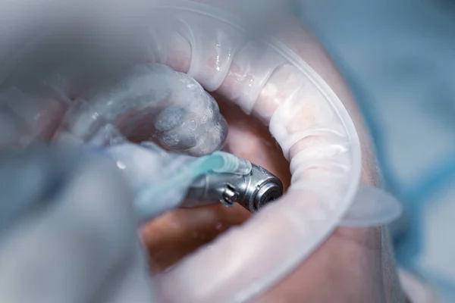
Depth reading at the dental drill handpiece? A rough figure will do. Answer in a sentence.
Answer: The estimated depth of the dental drill handpiece from the camera is 23 centimetres.
